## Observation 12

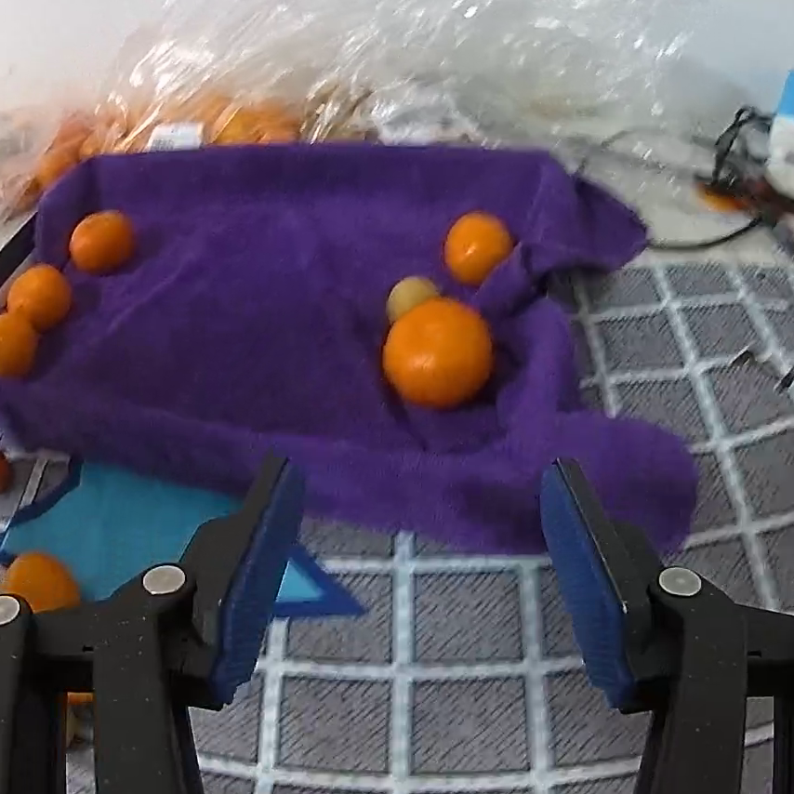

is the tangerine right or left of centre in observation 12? left
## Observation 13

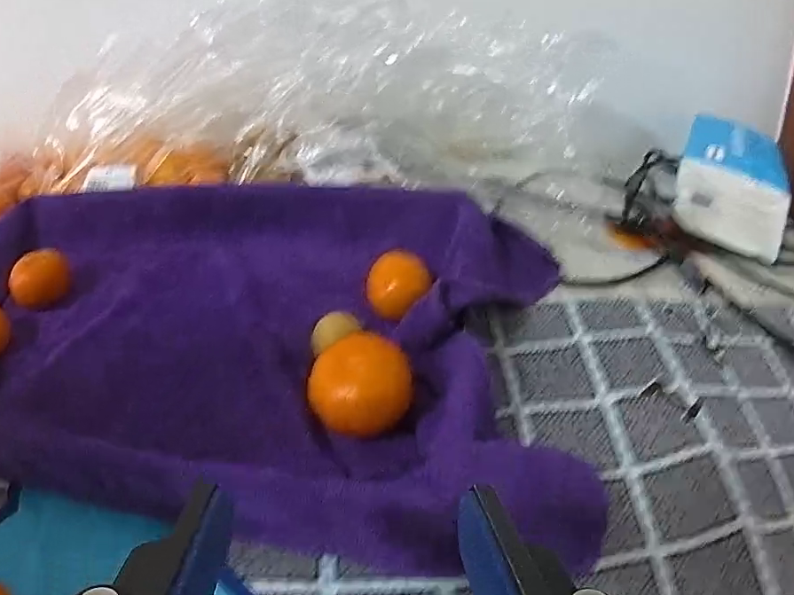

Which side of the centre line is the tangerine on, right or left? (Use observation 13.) left
